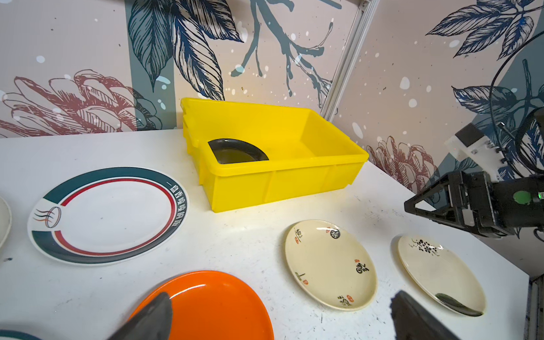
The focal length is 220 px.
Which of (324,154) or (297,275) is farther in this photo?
(324,154)

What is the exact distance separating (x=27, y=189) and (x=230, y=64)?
45.3cm

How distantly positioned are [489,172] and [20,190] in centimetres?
65.4

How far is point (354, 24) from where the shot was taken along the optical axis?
0.74 metres

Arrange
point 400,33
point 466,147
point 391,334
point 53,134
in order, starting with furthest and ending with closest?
point 400,33 > point 53,134 > point 466,147 > point 391,334

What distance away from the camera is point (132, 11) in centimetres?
42.7

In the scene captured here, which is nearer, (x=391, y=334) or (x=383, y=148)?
(x=391, y=334)

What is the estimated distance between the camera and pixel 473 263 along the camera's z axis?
45.1 centimetres

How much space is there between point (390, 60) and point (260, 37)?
0.41 meters

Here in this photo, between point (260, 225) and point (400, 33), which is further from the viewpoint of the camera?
point (400, 33)

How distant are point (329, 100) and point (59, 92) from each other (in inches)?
30.30

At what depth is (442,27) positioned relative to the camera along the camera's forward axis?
567 millimetres

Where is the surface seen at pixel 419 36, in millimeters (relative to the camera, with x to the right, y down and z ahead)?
(413, -348, 612)

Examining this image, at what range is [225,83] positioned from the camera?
60.5cm

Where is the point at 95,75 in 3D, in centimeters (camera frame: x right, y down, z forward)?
(-33.5, -16.8, 44.2)

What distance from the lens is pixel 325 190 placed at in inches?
20.13

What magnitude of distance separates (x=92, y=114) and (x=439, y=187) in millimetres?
627

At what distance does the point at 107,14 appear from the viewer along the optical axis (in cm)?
41.1

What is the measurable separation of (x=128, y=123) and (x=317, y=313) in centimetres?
52.0

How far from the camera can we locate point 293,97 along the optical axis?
77.2 cm

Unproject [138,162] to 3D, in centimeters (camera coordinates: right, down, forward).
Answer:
(-25.2, -1.2, 43.4)

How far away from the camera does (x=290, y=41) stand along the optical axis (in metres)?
0.65

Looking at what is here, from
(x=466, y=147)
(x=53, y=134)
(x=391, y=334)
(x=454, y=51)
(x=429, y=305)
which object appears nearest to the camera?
(x=391, y=334)
